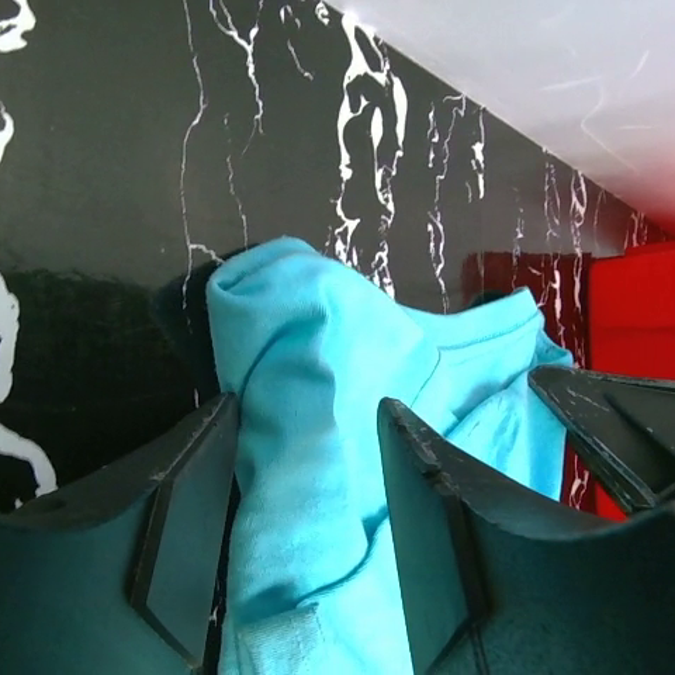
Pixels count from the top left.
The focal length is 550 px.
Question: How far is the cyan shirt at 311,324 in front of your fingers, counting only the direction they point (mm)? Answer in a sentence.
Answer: Measured along the approach axis, the fingertips are short of the cyan shirt at 311,324 by 19mm.

